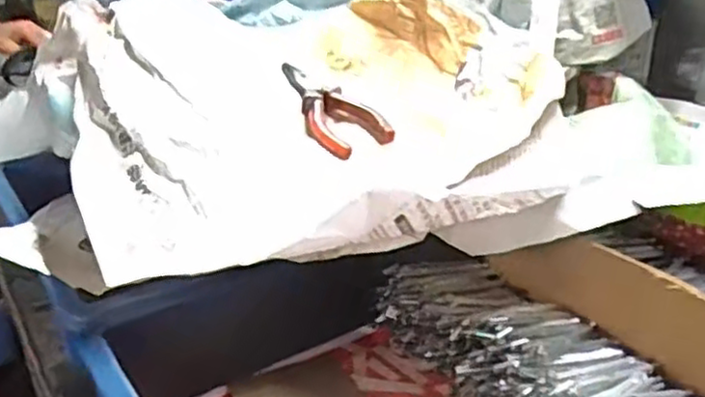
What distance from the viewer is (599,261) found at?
1.517 feet

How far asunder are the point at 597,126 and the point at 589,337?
15.2 cm

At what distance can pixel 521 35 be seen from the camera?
1.883ft

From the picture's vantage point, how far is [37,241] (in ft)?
1.565

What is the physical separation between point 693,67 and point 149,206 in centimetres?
45.5

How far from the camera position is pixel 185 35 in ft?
2.026

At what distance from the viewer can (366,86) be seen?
23.78 inches

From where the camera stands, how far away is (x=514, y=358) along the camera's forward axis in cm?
41.6

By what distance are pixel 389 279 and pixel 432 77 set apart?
0.614 ft

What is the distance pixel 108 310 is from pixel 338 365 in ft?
0.499

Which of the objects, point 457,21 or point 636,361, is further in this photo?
point 457,21

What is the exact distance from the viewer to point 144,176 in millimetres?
482

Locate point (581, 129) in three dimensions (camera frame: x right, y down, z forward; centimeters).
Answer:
(16.3, -4.9, 50.8)

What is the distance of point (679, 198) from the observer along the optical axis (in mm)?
476

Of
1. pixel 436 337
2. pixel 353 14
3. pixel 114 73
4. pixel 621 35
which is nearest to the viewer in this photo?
pixel 436 337

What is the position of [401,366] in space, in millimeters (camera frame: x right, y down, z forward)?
(32, 111, 470)

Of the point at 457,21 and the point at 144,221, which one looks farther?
the point at 457,21

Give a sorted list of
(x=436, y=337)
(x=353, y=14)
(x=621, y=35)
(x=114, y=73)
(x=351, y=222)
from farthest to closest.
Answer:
(x=353, y=14)
(x=621, y=35)
(x=114, y=73)
(x=436, y=337)
(x=351, y=222)

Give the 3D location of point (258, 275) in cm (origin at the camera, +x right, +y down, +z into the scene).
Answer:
(-6.0, 4.9, 45.8)

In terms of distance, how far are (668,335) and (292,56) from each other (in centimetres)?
38.5

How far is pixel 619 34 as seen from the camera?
59.2cm

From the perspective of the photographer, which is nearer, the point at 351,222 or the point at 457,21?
the point at 351,222

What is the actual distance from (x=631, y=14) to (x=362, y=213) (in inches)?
12.97
